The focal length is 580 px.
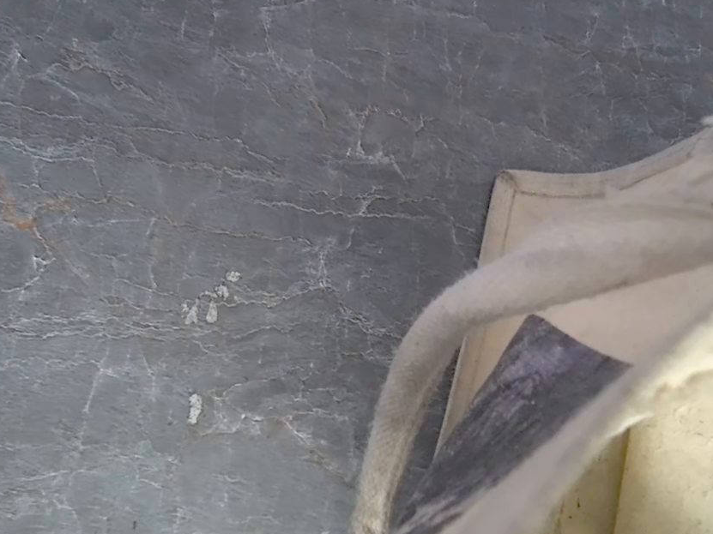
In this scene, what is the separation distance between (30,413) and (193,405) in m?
0.079

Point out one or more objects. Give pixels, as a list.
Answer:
- strap handle [378, 454]

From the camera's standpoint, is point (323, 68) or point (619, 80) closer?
point (323, 68)

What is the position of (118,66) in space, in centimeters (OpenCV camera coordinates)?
(-12.6, -9.9, 32.7)

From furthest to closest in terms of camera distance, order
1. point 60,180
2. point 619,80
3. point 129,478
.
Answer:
point 619,80 > point 60,180 > point 129,478

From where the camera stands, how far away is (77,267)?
1.009 ft

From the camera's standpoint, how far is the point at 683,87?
0.368m

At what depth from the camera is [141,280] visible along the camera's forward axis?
0.310 metres

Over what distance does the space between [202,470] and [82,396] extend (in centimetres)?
7.0

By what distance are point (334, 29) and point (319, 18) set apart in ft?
0.033

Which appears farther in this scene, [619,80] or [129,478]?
[619,80]

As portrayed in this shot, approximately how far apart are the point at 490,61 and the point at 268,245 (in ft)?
0.552

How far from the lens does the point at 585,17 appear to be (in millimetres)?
367

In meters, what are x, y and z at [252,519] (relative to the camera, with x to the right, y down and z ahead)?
(-0.054, 0.124, 0.296)

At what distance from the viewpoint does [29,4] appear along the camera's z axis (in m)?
0.328

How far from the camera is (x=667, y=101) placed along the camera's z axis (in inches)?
14.38

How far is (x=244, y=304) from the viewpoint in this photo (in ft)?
1.030

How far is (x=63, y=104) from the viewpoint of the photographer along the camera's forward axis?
0.321m
